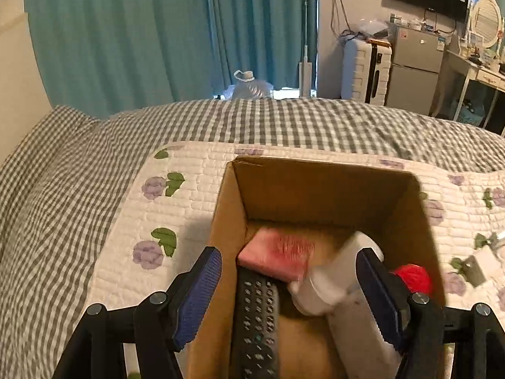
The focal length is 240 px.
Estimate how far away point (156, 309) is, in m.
0.065
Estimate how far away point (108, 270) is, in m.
0.245
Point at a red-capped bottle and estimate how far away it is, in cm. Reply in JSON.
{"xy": [413, 279], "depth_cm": 16.2}
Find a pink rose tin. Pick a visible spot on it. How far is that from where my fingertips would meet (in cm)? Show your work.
Where the fingertips would meet: at (286, 252), depth ≈ 13.1 cm
Pink rose tin: at (277, 257), depth ≈ 25.1 cm
Forward = object depth - fingertip depth = 25.1 - 13.1 = 12.0 cm
Right of the fingertips ≈ -1.0 cm
Down from the fingertips ≈ 3.9 cm
Distance = √(forward² + right² + down²) = √(12.0² + (-1.0)² + 3.9²) = 12.7 cm
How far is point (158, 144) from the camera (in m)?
0.400
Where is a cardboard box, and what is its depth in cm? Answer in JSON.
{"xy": [327, 192], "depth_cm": 25.1}
